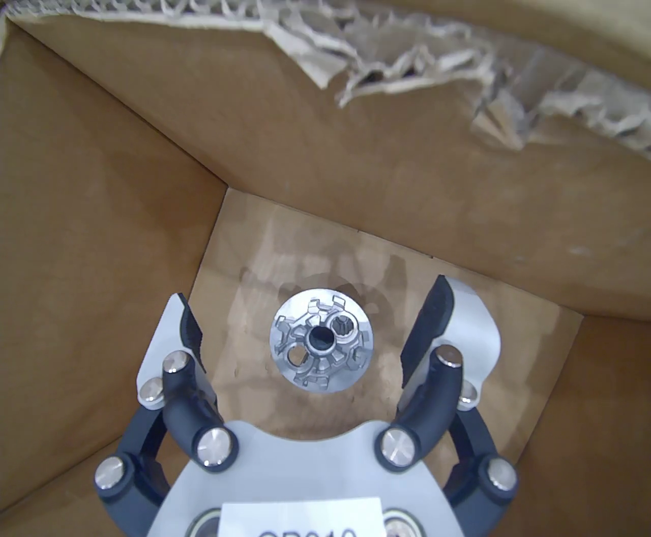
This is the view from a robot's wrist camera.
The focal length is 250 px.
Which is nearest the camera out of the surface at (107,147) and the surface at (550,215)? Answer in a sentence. That would be the surface at (550,215).
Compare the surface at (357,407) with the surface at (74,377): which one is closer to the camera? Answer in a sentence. That's the surface at (74,377).
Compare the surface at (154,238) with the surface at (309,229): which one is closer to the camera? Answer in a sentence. The surface at (154,238) is the nearer one.
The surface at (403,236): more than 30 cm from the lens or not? No
